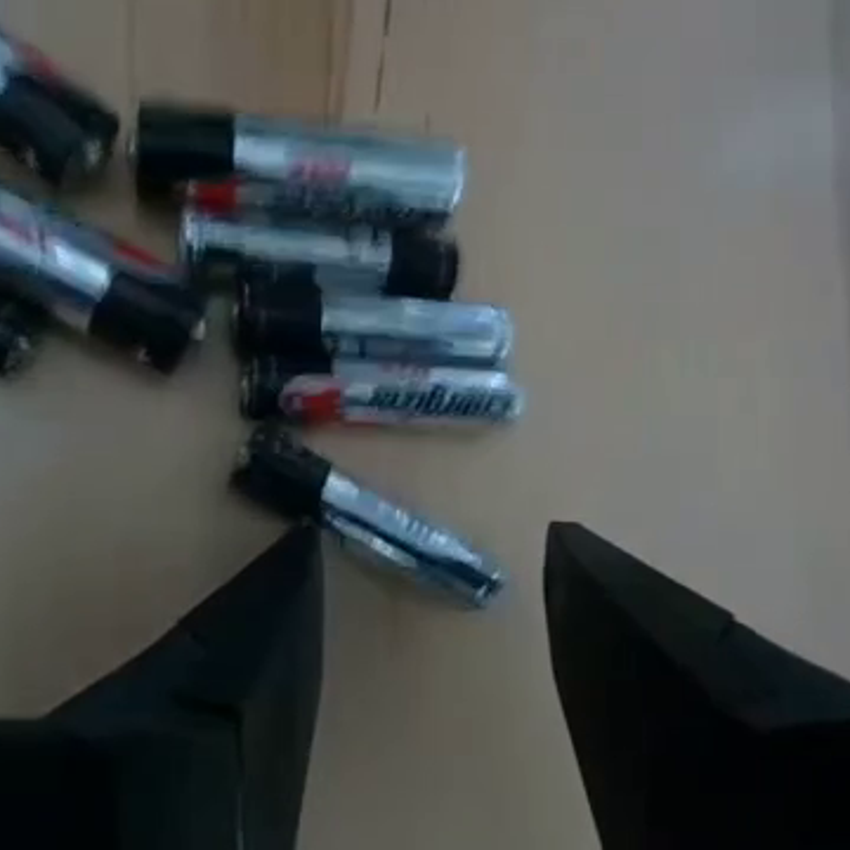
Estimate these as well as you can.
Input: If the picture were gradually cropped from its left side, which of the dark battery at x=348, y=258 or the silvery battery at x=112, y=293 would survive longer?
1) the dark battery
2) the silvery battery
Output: 1
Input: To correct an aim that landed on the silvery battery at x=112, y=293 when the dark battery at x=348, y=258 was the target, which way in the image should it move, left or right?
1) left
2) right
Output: 2
